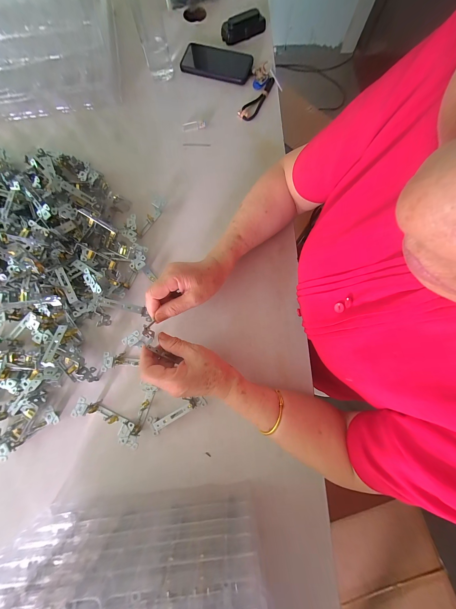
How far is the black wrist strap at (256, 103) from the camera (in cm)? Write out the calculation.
Endpoints: (274, 79), (240, 118)
Actual span ≈ 12.0 cm
Span in pixels = √((274 − 240)² + (118 − 79)²) = 52 px
Focal length ≈ 200 px
Depth = focal length × actual span / span in pixels = 200 × 12.0 / 52 = 46.2 cm
